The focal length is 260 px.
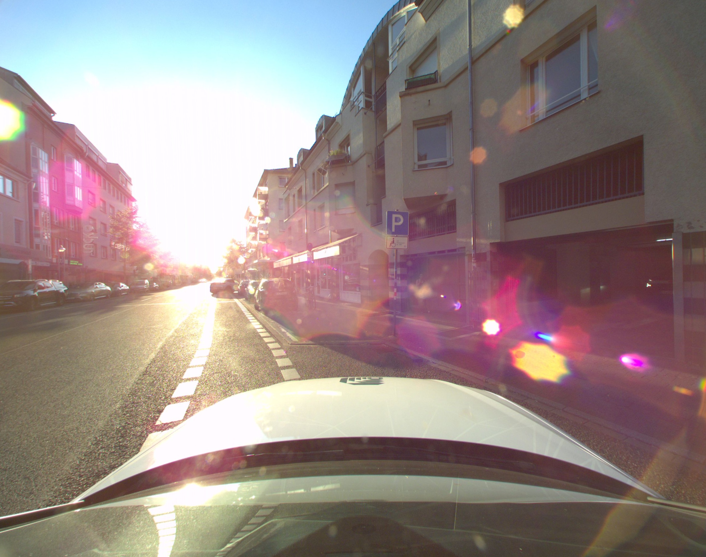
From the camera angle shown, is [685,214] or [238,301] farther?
[238,301]

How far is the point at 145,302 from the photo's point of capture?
710 inches

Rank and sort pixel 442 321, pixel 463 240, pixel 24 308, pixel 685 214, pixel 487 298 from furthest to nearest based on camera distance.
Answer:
pixel 24 308, pixel 442 321, pixel 463 240, pixel 487 298, pixel 685 214

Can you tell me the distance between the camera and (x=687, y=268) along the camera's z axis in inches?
163

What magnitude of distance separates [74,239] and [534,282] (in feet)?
136

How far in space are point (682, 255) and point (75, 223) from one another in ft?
142

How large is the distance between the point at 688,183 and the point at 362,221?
1047 cm

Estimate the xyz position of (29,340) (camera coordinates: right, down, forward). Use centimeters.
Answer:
(-847, 163, 682)

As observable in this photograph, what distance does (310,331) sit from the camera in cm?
796

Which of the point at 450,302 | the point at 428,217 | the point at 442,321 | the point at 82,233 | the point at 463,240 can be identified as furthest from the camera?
the point at 82,233

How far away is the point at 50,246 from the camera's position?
23285 millimetres

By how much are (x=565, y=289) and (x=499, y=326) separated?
4416 mm

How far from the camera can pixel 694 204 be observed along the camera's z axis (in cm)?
409

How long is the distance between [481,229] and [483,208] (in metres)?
0.59

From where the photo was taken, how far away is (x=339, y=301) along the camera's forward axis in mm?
16033

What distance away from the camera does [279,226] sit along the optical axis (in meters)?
37.1

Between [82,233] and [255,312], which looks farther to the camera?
[82,233]

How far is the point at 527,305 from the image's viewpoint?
8.45 metres

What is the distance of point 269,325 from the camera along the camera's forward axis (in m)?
9.12

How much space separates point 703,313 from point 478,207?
4601 mm

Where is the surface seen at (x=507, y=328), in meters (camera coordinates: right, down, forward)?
(3.92, 1.35, 6.96)

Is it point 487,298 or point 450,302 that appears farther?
point 450,302

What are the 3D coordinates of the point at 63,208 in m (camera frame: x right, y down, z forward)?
(-29.19, -6.72, 26.18)
